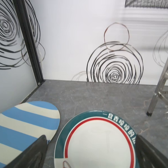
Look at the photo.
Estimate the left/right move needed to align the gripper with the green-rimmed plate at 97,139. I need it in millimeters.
18 mm to the right
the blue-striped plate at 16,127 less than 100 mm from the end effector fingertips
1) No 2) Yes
1
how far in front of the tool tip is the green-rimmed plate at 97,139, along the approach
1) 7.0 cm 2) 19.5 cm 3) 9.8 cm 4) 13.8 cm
3
